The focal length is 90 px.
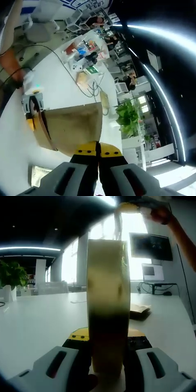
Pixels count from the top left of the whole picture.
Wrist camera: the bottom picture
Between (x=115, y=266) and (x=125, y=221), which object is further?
(x=125, y=221)

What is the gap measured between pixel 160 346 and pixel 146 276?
111.8 centimetres

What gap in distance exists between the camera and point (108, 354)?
2.70 inches

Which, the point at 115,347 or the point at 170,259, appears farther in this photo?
the point at 170,259

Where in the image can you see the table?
[32, 322]

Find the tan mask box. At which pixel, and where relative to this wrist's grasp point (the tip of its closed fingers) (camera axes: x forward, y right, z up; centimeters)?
[107,298], offset (-5.8, 0.2, 4.4)

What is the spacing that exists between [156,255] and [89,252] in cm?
132.1

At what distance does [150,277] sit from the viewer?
1.027 meters

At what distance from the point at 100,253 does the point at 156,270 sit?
1.307 meters

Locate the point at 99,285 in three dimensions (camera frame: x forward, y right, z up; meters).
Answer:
(0.068, 0.001, 0.007)

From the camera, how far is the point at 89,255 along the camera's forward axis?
0.067 metres

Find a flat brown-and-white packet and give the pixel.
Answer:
[139, 310]

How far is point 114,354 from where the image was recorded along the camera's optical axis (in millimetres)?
68

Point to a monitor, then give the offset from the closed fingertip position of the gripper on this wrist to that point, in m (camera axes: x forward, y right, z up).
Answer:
(151, 246), offset (0.796, 0.738, 0.716)

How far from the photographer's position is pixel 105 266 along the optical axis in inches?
2.64

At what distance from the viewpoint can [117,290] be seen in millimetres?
67

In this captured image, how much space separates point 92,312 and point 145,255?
4.066 feet

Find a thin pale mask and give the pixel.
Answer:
(117, 225)

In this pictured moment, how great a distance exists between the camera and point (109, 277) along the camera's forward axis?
0.067 meters

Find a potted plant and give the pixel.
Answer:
(10, 277)

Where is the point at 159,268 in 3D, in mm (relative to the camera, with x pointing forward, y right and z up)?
(1008, 906, 377)

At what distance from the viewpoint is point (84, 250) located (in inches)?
111.40

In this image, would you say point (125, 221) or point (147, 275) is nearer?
point (147, 275)
